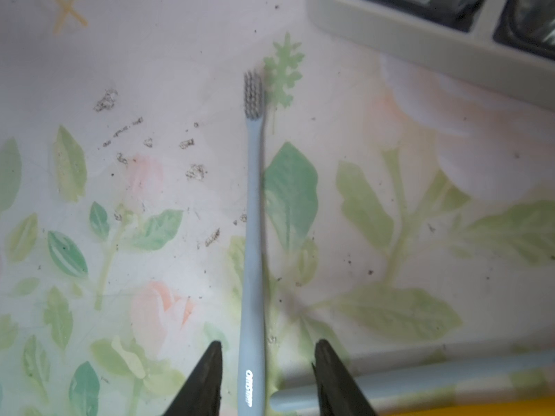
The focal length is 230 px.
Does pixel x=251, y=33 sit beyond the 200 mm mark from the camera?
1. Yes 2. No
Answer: 2
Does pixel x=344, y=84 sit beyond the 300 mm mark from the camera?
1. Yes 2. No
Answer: 2
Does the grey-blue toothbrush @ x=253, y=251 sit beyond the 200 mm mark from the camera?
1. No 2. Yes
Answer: 1
